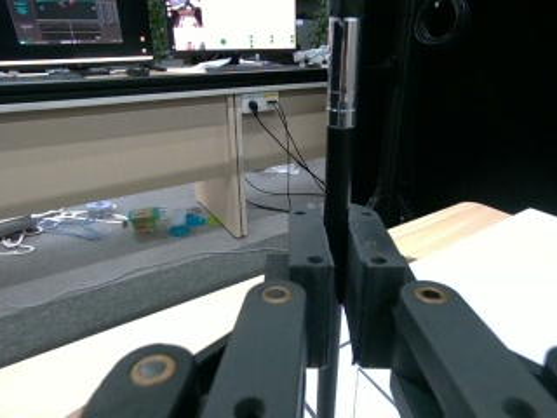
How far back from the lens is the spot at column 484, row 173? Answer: About 1.15m.
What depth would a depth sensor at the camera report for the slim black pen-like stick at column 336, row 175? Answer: About 0.09m.
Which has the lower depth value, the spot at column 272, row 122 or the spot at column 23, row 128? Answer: The spot at column 23, row 128.
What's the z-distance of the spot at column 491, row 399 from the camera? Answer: About 0.05m.
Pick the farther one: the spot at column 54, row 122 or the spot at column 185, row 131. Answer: The spot at column 185, row 131.
